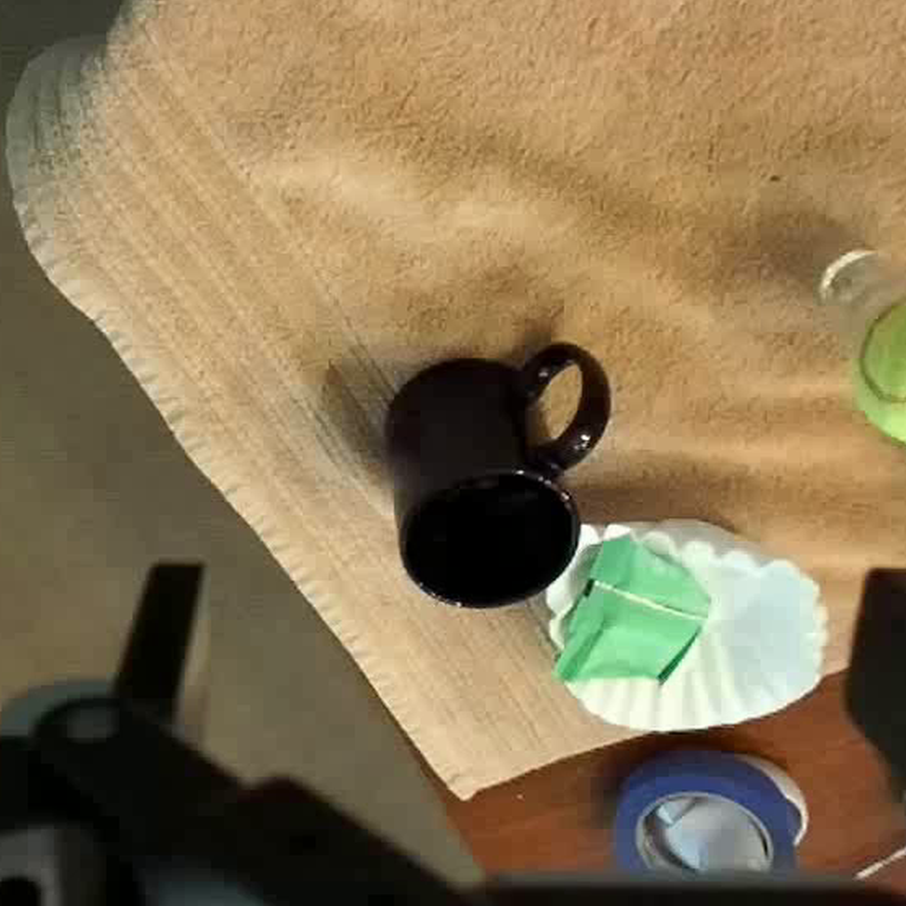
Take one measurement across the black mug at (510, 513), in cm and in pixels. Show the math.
True span ≈ 11.6 cm
Opposite edges: (487, 360), (523, 598)
Span in pixels = √((523 - 487)² + (598 - 360)²) = 241 px
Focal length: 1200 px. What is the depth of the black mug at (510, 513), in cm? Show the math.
Depth = focal length × true span / span in pixels = 1200 × 11.6 / 241 = 57.8 cm
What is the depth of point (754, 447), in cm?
62.4
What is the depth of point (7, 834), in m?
0.111
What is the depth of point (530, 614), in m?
0.693
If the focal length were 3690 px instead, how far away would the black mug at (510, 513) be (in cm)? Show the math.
Depth = focal length × true span / span in pixels = 3690 × 11.6 / 241 = 177.6 cm
